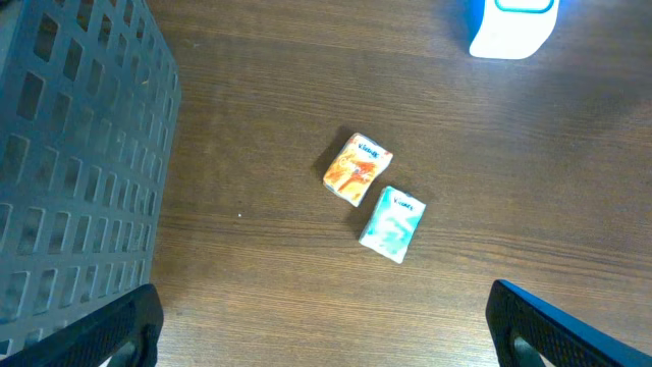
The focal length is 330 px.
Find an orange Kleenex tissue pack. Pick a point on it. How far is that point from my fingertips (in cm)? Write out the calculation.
Where the fingertips would meet: at (323, 301), depth ≈ 9.5 cm
Orange Kleenex tissue pack: at (363, 159), depth ≈ 39.9 cm
Ahead = object depth − fingertip depth = 39.9 − 9.5 = 30.4 cm
Right of the fingertips ≈ 4.5 cm
Down from the fingertips ≈ -6.4 cm
Straight-line distance = √(ahead² + right² + down²) = √(30.4² + 4.5² + (-6.4)²) = 31.4 cm
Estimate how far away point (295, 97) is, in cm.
44.1
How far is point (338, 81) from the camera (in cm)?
44.7
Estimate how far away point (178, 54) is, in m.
0.449
